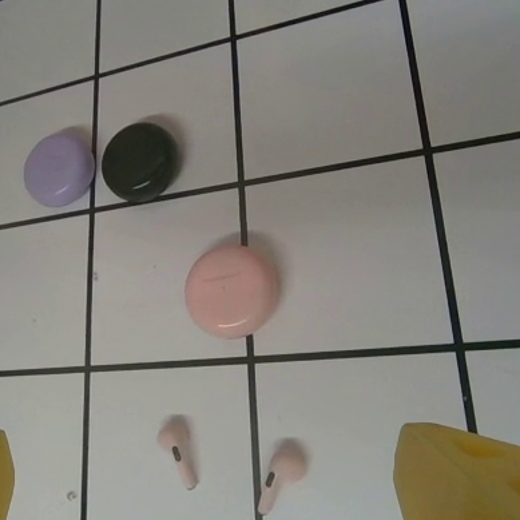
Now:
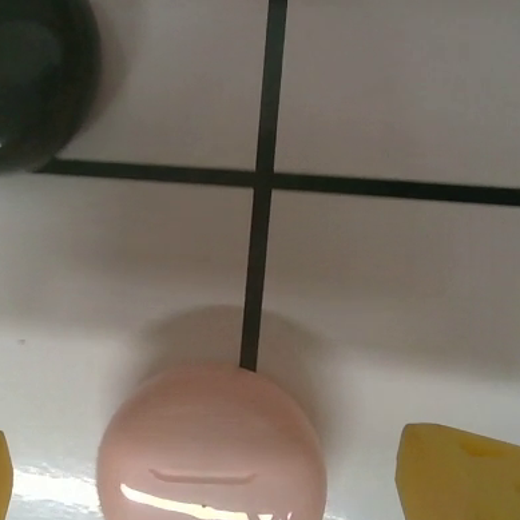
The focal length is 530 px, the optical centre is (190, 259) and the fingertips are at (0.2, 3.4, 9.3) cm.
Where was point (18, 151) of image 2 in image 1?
[151, 187]
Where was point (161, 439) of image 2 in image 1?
[204, 265]
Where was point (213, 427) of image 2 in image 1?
[223, 256]
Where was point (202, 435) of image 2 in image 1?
[219, 260]
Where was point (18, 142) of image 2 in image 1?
[150, 183]
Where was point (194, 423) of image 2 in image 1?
[216, 256]
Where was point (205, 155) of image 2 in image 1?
[218, 181]
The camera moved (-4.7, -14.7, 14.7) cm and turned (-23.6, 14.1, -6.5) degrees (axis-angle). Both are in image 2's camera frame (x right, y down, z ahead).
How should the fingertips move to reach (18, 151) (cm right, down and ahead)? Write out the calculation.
Same point in image 1: (151, 187)
Lens distortion: small
With the camera's turn undone = (151, 187) rotated by (23.6, -14.1, 6.5) degrees = (19, -90)
Shift in y = -90 - 151 = -241 px
Pixels from centre = -90 - 259 = -349 px
Depth = (focal length · move down - pixels from centre · move ahead) / shift = (530 · (-14.7) - (-349) · 14.7) / (-241) = (-7791 - (-5130.3)) / (-241) = -2660.7 / (-241) = 11.0 cm
Right of the camera = (x - centre x) · depth / focal length = (18 - 190) · 11.0 / 530 = -3.6 cm
Down from the camera = (y - centre y) · depth / focal length = (151 - 259) · 11.0 / 530 = -2.2 cm
From the fingertips = (right, down, depth) - fingertips = (-3.6, -2.2, 11.0) - (0.2, 3.4, 9.3) = (-3.8, -5.6, 1.7) cm
Would the fingertips close on that exact spot? no
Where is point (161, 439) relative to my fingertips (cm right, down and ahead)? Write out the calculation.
Same point in image 1: (204, 265)
Lens distortion: small
With the camera's turn undone = (204, 265) rotated by (23.6, -14.1, 6.5) degrees = (78, 25)
Shift in y = 25 - 439 = -414 px
Pixels from centre = 25 - 259 = -234 px
Depth = (focal length · move down - pixels from centre · move ahead) / shift = (530 · (-14.7) - (-234) · 14.7) / (-414) = (-7791 - (-3439.8)) / (-414) = -4351.2 / (-414) = 10.5 cm
Right of the camera = (x - centre x) · depth / focal length = (161 - 190) · 10.5 / 530 = -0.6 cm
Down from the camera = (y - centre y) · depth / focal length = (439 - 259) · 10.5 / 530 = 3.6 cm
From the fingertips = (right, down, depth) - fingertips = (-0.6, 3.6, 10.5) - (0.2, 3.4, 9.3) = (-0.8, 0.2, 1.2) cm
Would the fingertips close on that exact spot? maybe
